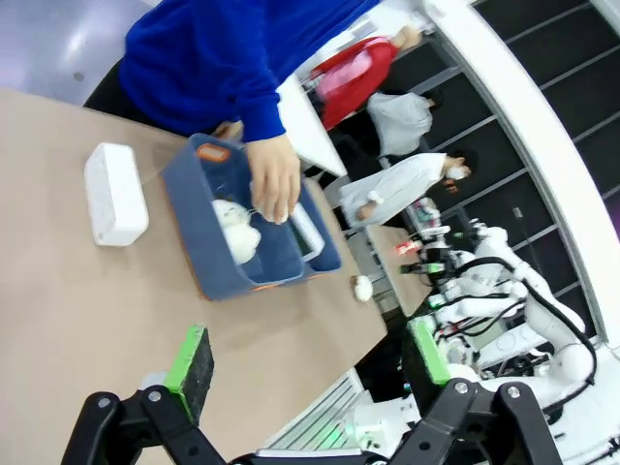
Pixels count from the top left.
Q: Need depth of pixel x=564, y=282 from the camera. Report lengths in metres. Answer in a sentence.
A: Pixel x=564, y=282 appears at a camera distance of 3.24 m.
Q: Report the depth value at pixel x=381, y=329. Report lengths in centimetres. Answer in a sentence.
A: Pixel x=381, y=329 is at a depth of 111 cm.
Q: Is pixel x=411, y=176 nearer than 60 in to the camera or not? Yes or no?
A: No.
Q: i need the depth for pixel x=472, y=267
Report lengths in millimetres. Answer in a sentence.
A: The range from the camera to pixel x=472, y=267 is 946 mm.
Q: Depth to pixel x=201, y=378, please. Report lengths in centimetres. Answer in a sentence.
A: The camera is separated from pixel x=201, y=378 by 12 cm.
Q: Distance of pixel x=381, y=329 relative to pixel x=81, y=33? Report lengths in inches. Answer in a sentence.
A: The distance of pixel x=81, y=33 from pixel x=381, y=329 is about 90 in.
